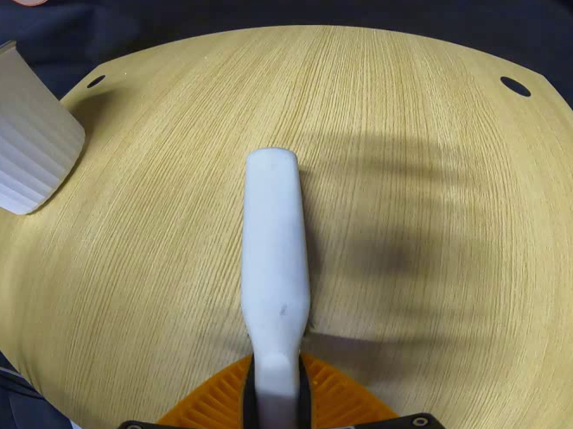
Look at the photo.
<question>Give the depth of the wooden table at 404,180 relative to the camera. Roughly is fine. Tell me briefly.</question>
<answer>The depth of the wooden table at 404,180 is 22 cm.</answer>
<question>From this vantage point, how far off is point 296,114? Roughly is fine. Answer in a sentence.</question>
<answer>Seen from the camera, point 296,114 lies at a depth of 28 cm.</answer>
<question>Point 234,240 is how far from the wooden table at 404,180? Roughly is fine. Answer in a sentence.</question>
<answer>distance from the wooden table at 404,180 to point 234,240 is roughly 15 cm</answer>
<question>Roughly how far is point 182,130 from point 421,179 in the actual scene? Roughly is fine. Tell me briefly.</question>
<answer>Going straight from point 182,130 to point 421,179 covers 25 cm.</answer>
<question>Is point 421,179 nearer than 50 cm to the camera or not?</question>
<answer>Yes.</answer>
<question>Please tell me whether point 182,130 or point 429,122 is farther from the camera. Answer in a sentence.</question>
<answer>Of the two, point 182,130 and point 429,122, the farther is point 182,130.</answer>
<question>Along the viewing direction, how far away is point 182,170? Roughly is fine. Answer in a sentence.</question>
<answer>From the look of it, point 182,170 is 27 cm from the camera.</answer>
<question>What distance is point 234,240 from the camera at? Roughly is fine. Tell me briefly.</question>
<answer>Point 234,240 is at a depth of 22 cm.</answer>
